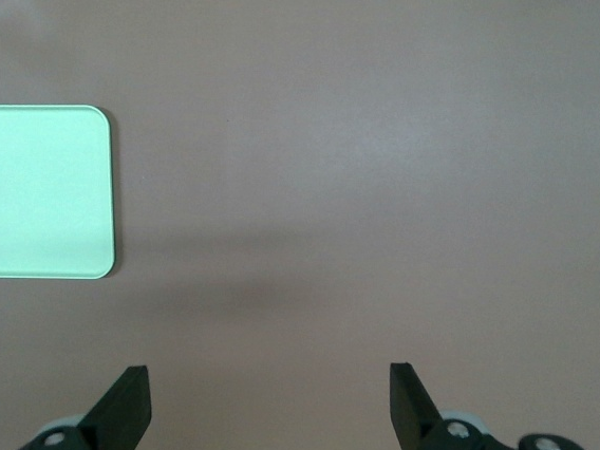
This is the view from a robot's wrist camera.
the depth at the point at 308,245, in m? 0.626 m
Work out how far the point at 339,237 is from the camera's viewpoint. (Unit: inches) 24.5 in
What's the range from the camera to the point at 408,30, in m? 0.587 m
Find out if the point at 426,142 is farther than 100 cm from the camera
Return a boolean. False
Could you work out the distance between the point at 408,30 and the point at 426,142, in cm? 16.3 cm
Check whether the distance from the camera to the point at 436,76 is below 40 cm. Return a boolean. False
